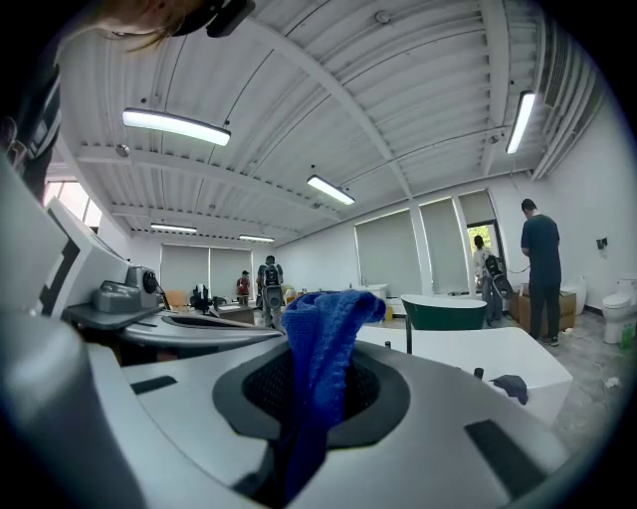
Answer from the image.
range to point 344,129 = 5.1 ft
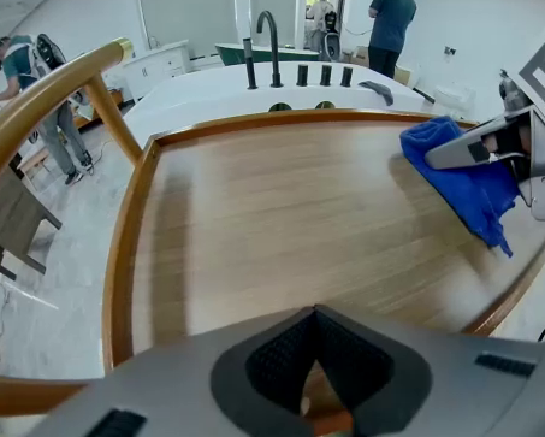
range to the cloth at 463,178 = 0.4 ft
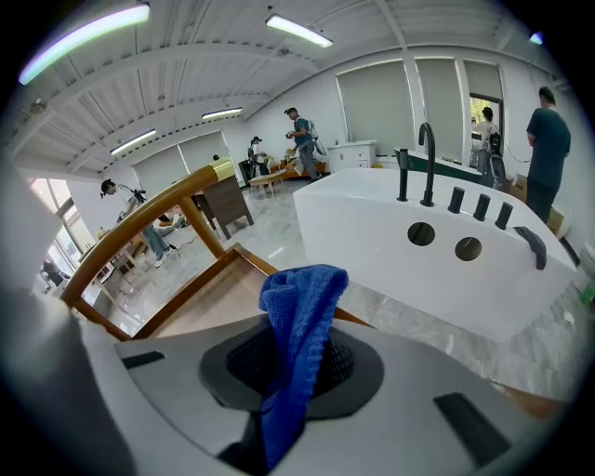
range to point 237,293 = 0.5 ft
